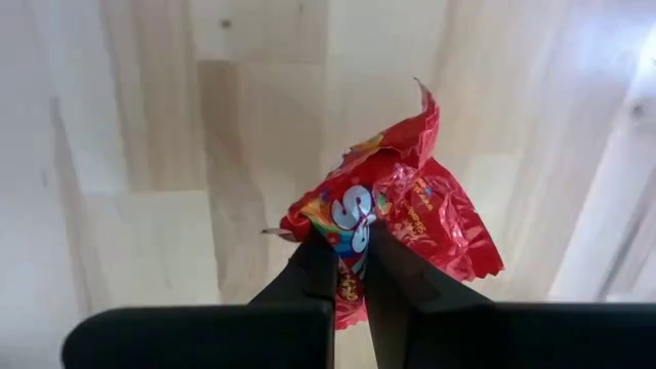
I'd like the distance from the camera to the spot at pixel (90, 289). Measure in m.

approx. 0.137 meters

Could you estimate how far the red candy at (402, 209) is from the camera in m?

approx. 0.105 meters

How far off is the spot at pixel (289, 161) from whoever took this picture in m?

approx. 0.130 meters

